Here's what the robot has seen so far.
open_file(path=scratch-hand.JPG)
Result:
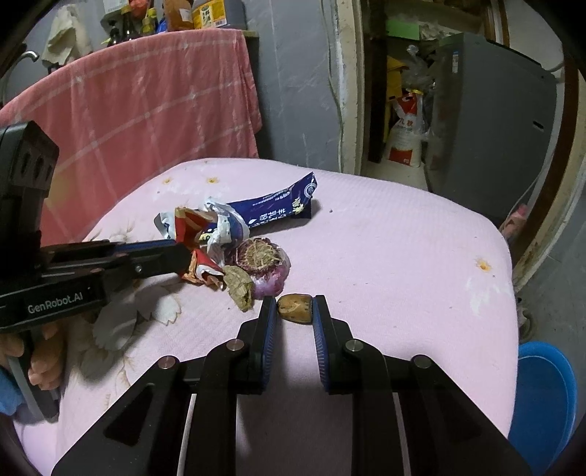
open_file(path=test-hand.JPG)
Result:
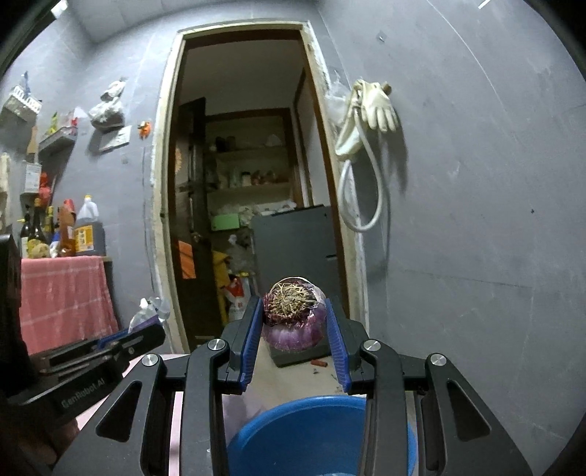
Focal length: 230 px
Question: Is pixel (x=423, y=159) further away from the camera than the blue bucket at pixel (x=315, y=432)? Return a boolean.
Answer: True

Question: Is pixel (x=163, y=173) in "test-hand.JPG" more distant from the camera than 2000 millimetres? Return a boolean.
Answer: False

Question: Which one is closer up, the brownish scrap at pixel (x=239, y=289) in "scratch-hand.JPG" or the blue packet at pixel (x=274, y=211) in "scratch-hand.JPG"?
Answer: The brownish scrap.

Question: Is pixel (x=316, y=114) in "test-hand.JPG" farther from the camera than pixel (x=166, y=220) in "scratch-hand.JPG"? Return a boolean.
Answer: True

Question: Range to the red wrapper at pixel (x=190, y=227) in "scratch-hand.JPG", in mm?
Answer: 138 millimetres.

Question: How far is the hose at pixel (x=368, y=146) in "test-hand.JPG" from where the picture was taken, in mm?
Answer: 668 millimetres.

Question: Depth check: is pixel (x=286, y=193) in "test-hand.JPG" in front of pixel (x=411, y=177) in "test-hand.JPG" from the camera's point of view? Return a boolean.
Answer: False

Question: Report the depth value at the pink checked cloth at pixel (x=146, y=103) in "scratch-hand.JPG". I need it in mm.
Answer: 252 millimetres.

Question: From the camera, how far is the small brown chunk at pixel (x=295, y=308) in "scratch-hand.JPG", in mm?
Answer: 116 millimetres.

